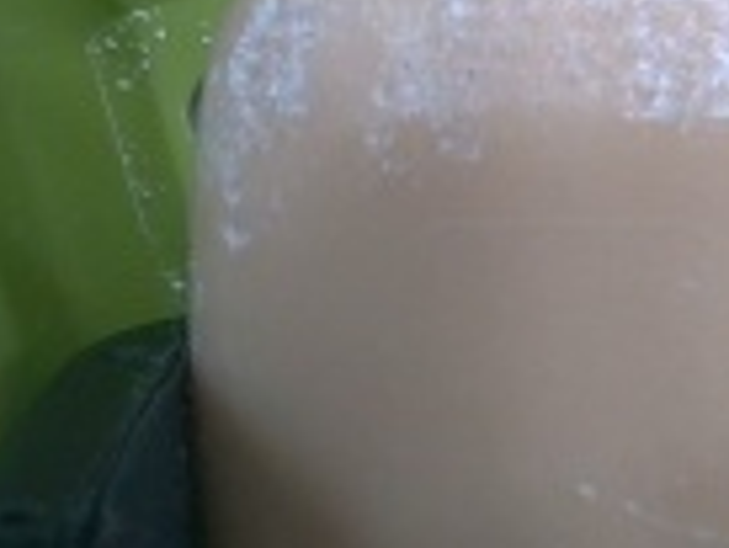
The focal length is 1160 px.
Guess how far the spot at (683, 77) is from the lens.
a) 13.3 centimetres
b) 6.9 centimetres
b
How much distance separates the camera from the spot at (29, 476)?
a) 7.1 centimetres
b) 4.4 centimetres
a
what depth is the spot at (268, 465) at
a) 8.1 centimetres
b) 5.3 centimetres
a
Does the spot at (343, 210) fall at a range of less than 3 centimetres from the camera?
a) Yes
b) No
b
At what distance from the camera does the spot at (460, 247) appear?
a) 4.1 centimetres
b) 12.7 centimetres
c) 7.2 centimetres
c
